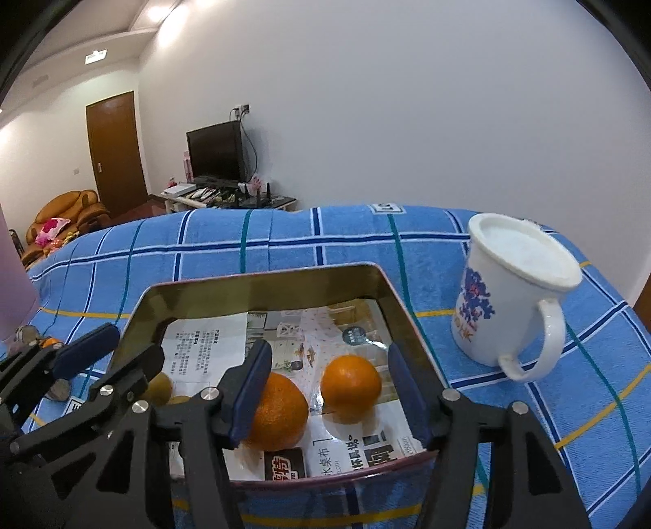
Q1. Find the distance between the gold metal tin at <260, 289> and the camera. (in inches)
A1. 7.9 in

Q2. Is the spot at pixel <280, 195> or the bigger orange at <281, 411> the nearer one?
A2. the bigger orange at <281, 411>

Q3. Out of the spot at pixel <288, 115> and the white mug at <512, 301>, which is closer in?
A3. the white mug at <512, 301>

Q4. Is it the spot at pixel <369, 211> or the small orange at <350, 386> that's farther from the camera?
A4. the spot at pixel <369, 211>

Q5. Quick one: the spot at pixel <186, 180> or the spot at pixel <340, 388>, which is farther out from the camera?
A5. the spot at pixel <186, 180>

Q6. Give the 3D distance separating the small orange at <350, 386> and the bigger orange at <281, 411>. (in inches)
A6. 1.6 in

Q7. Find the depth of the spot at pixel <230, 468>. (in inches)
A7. 4.2 in

